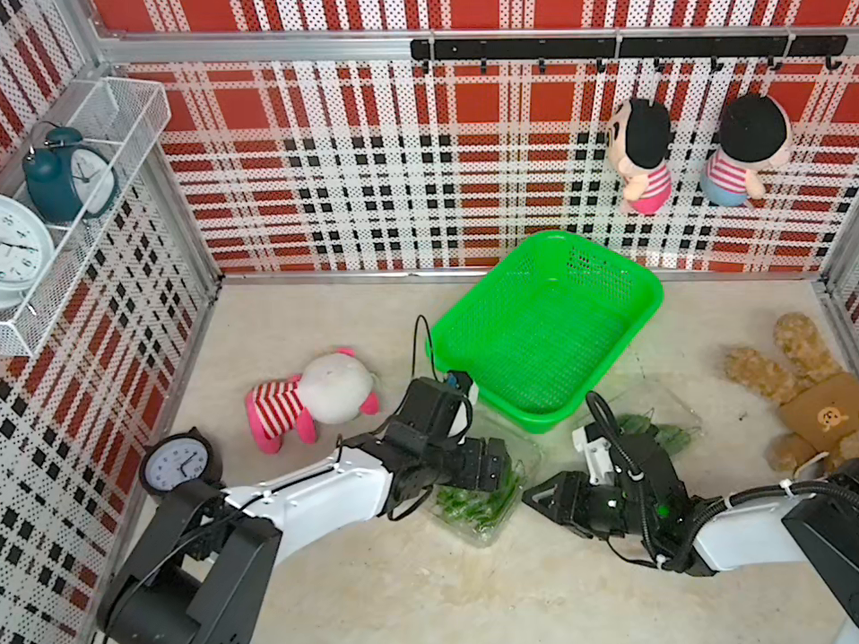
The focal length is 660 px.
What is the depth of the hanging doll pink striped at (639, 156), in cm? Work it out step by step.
Real span ≈ 17.1 cm
Edges: (636, 97), (642, 214)
Span in pixels = √((642 − 636)² + (214 − 97)²) = 117 px
Depth = focal length × real span / span in pixels = 660 × 17.1 / 117 = 96.5 cm
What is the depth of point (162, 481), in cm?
94.8
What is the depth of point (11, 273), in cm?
65.4
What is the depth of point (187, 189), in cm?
112.6
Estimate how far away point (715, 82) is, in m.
0.99
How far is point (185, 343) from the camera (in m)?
1.21
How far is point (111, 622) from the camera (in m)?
0.46
